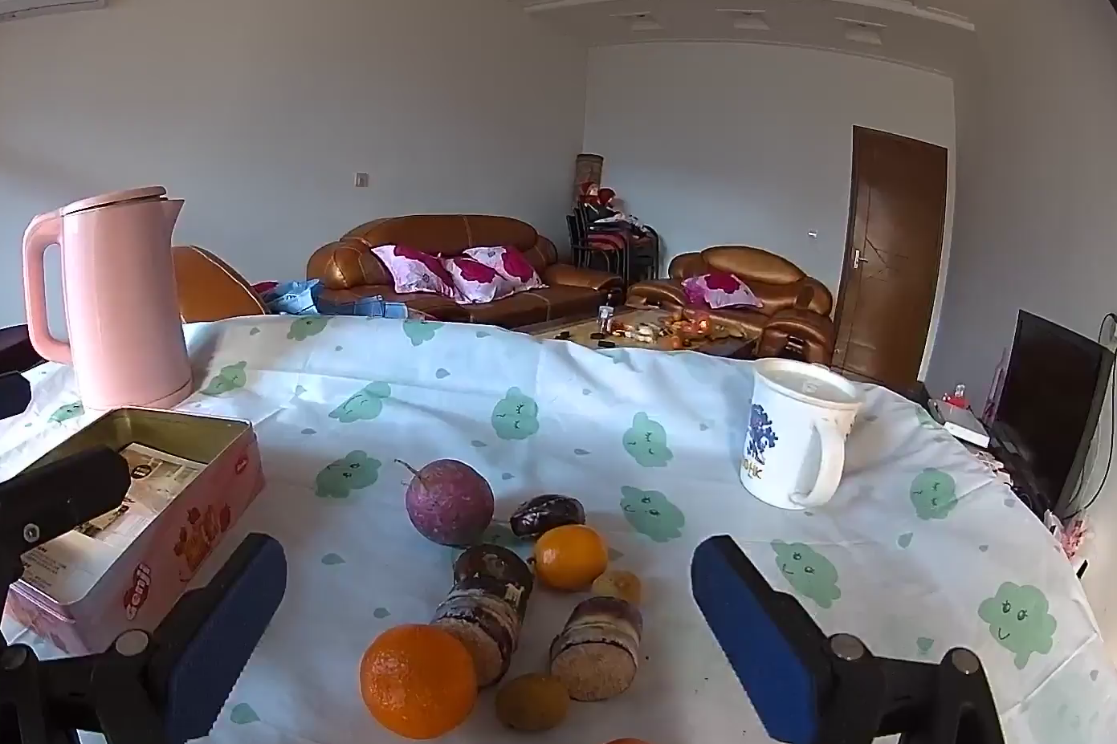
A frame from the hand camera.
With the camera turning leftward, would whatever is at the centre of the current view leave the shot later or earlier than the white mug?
later
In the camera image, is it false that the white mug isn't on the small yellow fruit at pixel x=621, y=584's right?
yes
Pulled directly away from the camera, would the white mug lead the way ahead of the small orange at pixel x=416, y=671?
yes
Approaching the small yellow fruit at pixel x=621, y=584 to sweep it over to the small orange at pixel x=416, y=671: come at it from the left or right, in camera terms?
right
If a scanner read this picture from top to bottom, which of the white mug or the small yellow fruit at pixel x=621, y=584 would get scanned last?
the small yellow fruit
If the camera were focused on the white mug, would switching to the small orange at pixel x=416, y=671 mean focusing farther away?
no
